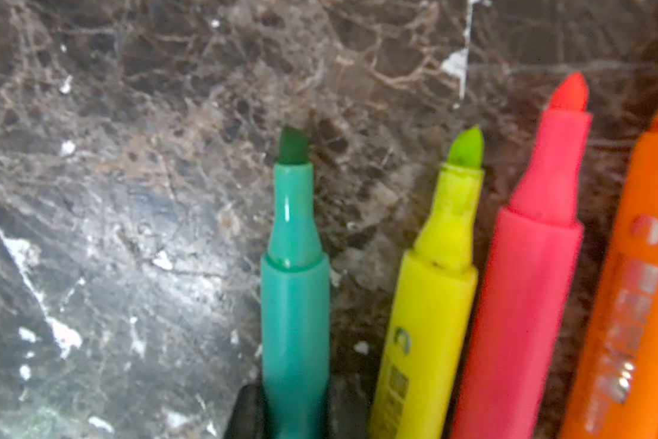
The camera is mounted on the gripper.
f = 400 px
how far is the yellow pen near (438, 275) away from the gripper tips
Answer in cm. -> 4.6 centimeters.
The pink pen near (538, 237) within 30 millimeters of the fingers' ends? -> No.
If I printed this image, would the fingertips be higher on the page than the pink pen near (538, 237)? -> No.
